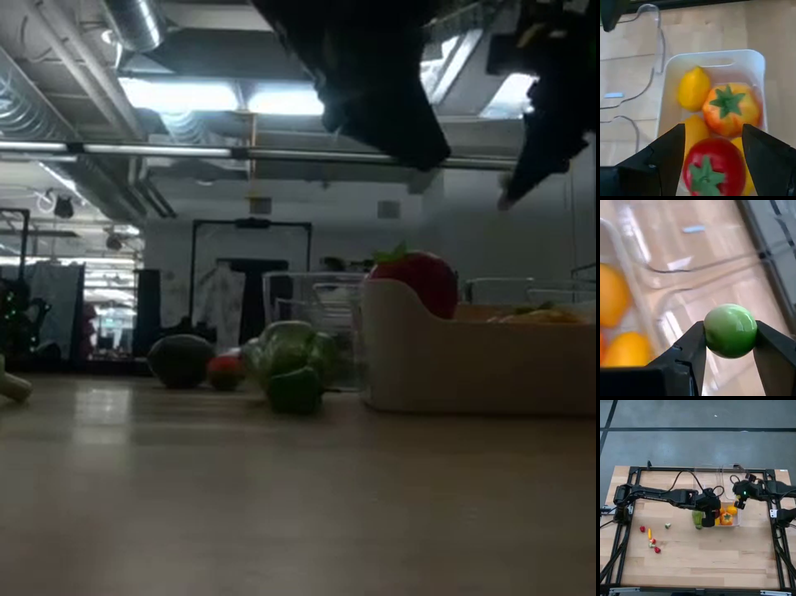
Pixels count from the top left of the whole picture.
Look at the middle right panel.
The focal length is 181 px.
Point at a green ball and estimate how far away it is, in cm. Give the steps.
Pixel: (730, 329)
Edge pixels: (730, 303), (730, 358)
Size in pixels = 358 - 303 = 55 px
True size ≈ 2.8 cm
Distance from the camera = focal length × true size / size in pixels = 181 × 2.8 / 55 = 9.2 cm
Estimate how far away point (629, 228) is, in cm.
28.7
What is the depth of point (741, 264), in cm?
36.1
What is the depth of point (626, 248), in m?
0.278
